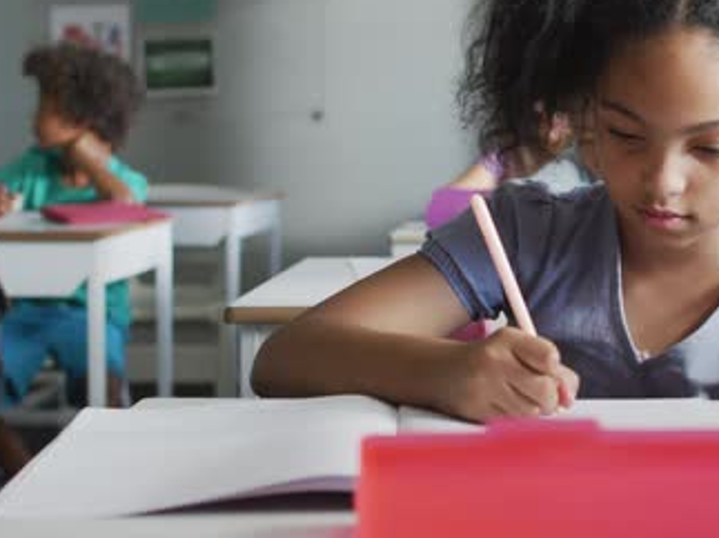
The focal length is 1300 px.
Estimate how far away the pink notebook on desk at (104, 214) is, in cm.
305.7
